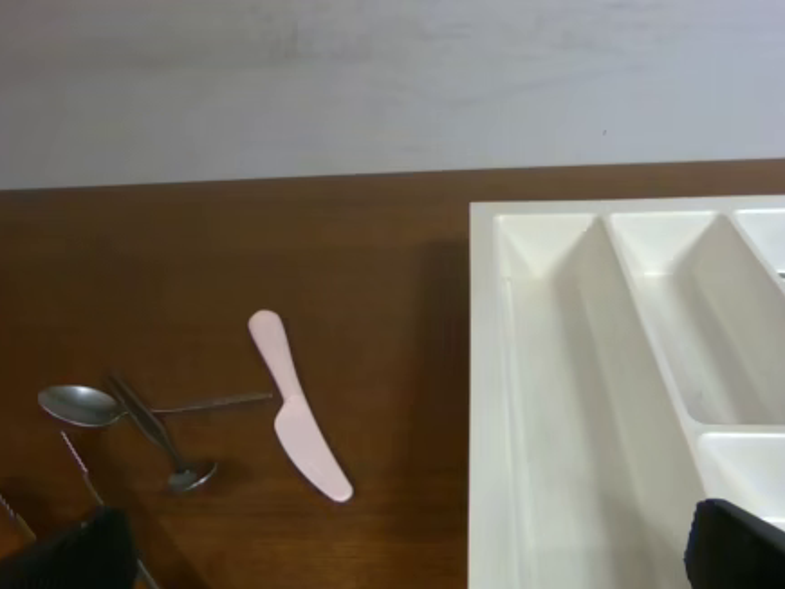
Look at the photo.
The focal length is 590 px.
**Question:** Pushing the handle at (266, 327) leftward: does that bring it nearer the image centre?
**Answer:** No.

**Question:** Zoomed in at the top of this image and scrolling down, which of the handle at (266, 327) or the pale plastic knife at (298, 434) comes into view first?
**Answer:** The handle.

